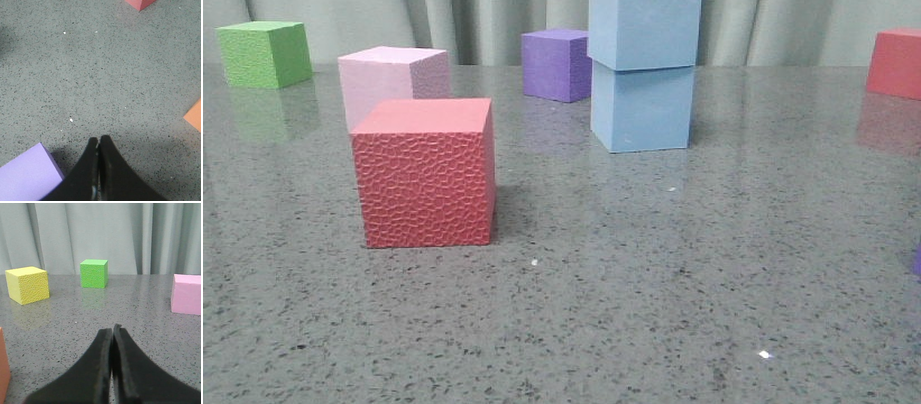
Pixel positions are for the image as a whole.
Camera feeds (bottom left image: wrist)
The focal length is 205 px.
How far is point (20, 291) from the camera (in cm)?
39.7
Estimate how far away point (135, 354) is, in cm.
8.7
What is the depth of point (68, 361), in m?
0.249
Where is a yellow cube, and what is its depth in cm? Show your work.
Pixel: (27, 284)
Edges: (7, 288), (48, 282)
Apparent size = sqrt((48 - 7)^2 + (288 - 282)^2) = 41 px
Actual size ≈ 8.5 cm
Depth = focal length * actual size / apparent size = 205 * 8.5 / 41 = 42.5 cm
